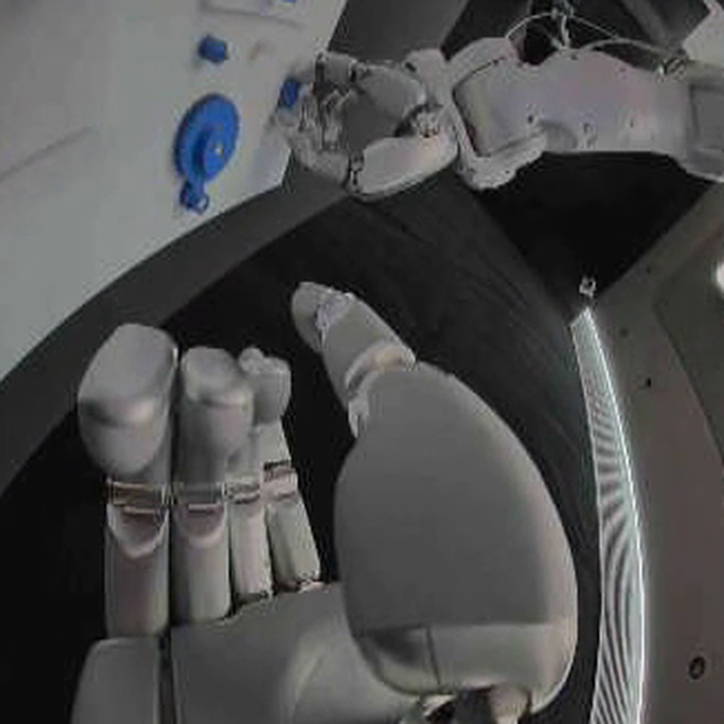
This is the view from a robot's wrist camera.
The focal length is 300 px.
How far away does the point at (136, 207) sit from the point where this was shot (mm)? 174
Find the depth of the round blue disc @ (207, 134). Give it in mm. 182
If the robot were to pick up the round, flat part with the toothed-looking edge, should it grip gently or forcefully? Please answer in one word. Gently
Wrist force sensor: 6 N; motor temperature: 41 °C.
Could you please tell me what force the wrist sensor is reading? It reads 6 N.
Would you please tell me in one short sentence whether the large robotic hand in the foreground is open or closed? The hand in the foreground is open.
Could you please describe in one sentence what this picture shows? Two grey robotic hands are seen over a dark surface, next to a pale surface with several blue parts on it.
How far is the point at (87, 238) from me, looking through this camera (mm)? 144
Now determine: the point at (252, 105) or the point at (107, 154), which is farther from the camera? point at (252, 105)
